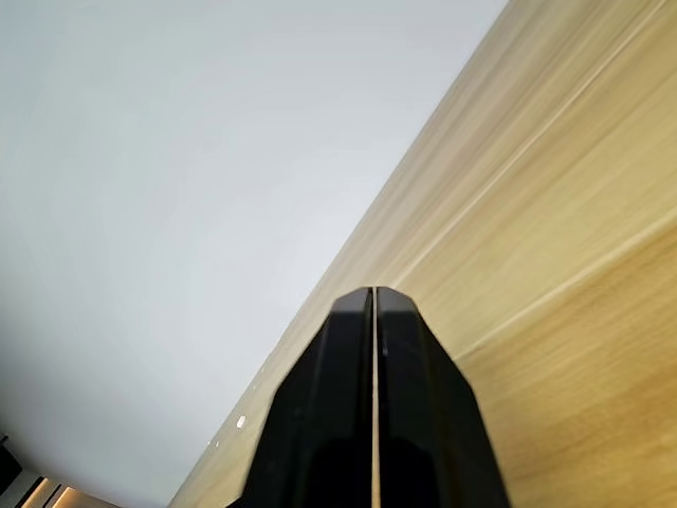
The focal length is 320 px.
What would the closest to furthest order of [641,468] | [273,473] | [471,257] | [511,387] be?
[273,473]
[641,468]
[511,387]
[471,257]

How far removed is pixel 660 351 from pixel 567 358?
0.024 metres

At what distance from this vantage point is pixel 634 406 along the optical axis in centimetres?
7.7

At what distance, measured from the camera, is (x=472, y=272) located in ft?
0.548

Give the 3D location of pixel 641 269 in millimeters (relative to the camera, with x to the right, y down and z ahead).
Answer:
(88, 0, 93)

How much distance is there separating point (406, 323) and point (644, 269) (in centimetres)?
7.6

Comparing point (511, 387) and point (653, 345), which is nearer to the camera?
point (653, 345)

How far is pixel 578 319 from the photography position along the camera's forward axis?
10.3 cm

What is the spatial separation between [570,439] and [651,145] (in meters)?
0.103

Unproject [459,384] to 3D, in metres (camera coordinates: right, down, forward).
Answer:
(0.023, 0.023, 0.064)

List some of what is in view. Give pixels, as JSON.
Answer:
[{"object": "pale wall", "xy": [159, 159]}]

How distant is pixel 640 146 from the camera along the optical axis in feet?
0.372

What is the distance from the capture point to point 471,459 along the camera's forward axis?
0.052 metres

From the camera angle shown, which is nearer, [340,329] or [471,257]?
[340,329]

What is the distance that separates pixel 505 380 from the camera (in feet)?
0.380

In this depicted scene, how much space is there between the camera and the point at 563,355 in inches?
3.97

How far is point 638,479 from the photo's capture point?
0.069 m
